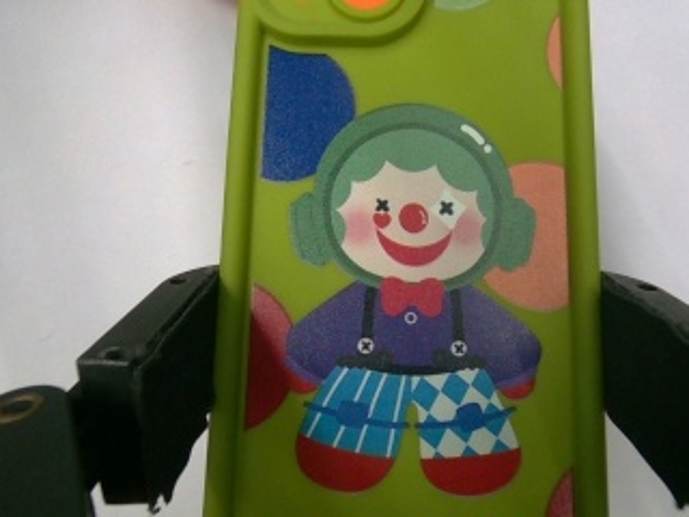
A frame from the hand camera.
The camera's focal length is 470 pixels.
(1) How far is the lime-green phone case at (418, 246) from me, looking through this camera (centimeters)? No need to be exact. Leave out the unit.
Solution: 8
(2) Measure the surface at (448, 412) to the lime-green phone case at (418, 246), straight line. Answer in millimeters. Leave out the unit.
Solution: 28
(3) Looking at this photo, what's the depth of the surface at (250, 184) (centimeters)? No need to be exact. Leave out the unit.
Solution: 8
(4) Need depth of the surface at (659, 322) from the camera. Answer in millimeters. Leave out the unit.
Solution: 65
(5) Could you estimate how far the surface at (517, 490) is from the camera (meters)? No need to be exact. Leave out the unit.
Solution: 0.07
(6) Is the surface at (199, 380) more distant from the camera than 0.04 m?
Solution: Yes
